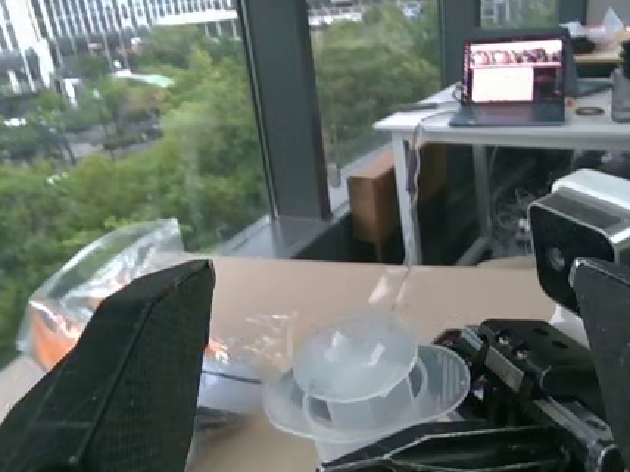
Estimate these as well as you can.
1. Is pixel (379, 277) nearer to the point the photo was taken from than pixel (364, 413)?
no
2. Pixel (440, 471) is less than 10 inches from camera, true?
yes
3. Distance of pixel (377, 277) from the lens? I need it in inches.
27.2 inches
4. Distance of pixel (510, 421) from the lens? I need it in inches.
7.5 inches
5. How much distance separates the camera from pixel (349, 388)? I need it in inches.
6.9 inches
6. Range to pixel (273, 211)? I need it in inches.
68.2 inches
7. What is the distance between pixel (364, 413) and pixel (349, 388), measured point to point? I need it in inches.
0.4 inches
